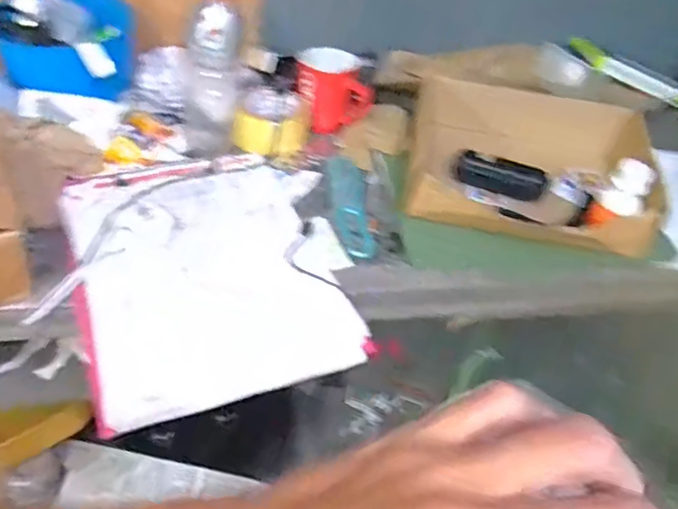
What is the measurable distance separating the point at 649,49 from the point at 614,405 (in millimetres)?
624

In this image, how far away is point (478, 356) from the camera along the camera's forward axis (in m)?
0.681

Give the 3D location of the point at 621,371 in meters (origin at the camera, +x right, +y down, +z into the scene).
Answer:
(0.481, 0.199, 0.989)

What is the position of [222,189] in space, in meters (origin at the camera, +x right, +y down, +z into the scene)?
(-0.133, -0.073, 0.658)

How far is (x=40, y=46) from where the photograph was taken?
740mm

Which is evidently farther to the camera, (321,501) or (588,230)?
(588,230)

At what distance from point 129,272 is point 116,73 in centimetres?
31.5

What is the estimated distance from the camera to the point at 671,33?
38.97 inches

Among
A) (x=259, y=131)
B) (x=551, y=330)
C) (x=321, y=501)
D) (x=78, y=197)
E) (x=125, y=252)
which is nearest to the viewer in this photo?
(x=321, y=501)

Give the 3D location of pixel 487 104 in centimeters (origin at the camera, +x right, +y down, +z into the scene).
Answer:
(19.8, -20.0, 77.2)

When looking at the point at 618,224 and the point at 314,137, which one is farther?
the point at 314,137

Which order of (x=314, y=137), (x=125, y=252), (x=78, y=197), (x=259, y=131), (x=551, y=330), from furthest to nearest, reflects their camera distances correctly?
(x=551, y=330) > (x=314, y=137) > (x=259, y=131) > (x=78, y=197) > (x=125, y=252)

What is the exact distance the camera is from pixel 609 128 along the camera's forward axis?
2.422 ft

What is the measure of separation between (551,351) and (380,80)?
0.554 metres

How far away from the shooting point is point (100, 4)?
0.781 metres

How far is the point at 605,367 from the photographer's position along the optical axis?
99.4 centimetres

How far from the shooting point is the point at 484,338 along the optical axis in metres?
0.677

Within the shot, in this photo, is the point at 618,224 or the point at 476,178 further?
the point at 476,178

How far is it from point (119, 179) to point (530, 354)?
0.743m

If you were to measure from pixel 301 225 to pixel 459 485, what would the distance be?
48.8 cm

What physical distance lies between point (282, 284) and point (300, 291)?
20 mm

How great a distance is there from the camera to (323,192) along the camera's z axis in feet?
2.252

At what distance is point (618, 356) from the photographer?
0.988 metres
